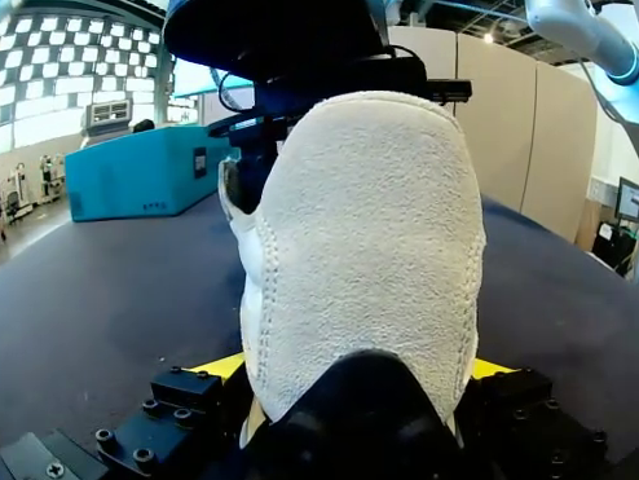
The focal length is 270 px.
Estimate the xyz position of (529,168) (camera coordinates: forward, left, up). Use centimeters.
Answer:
(188.9, -188.0, 68.5)

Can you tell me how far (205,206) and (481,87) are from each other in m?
2.319

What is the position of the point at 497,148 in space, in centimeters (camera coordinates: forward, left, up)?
(189.3, -149.5, 81.9)

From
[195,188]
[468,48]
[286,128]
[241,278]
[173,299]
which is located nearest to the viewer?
[286,128]

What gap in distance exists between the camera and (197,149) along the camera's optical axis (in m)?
0.447

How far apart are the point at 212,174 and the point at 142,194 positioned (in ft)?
0.570

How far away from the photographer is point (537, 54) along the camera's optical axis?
308.1cm

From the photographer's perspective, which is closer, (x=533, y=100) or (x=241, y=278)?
(x=241, y=278)

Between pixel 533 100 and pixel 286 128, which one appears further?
pixel 533 100

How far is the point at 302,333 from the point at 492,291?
0.202m

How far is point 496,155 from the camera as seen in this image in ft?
6.292

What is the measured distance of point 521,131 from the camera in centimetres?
177.9

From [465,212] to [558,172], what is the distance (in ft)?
9.521

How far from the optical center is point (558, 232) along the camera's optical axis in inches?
80.15

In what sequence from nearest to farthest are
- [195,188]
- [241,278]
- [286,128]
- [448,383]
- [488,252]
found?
1. [448,383]
2. [286,128]
3. [241,278]
4. [488,252]
5. [195,188]

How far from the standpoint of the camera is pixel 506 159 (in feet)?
6.270

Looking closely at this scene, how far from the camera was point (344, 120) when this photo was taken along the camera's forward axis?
65 mm

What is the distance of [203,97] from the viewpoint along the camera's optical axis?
1.510 metres

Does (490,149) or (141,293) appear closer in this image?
(141,293)

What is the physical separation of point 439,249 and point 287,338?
4.4cm

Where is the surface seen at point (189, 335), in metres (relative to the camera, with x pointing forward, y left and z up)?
(0.154, 0.085, -0.059)

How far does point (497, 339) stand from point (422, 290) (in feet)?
0.434

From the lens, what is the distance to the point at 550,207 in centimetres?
197.0
